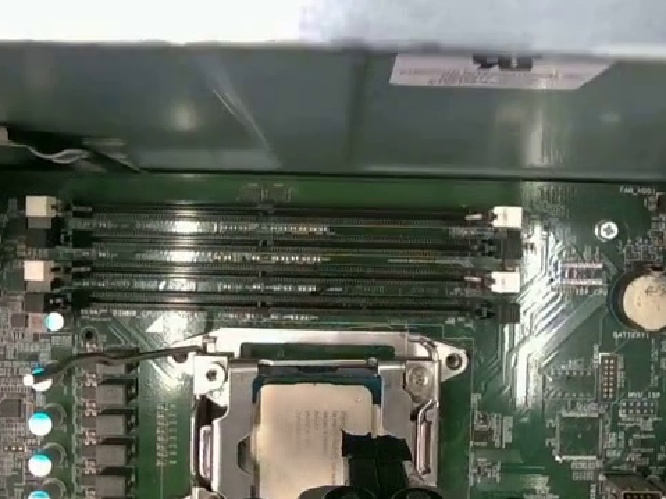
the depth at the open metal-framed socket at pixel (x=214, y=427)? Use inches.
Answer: about 7.1 in
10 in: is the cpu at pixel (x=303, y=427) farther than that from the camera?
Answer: no
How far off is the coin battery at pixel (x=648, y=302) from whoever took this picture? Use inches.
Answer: about 7.3 in
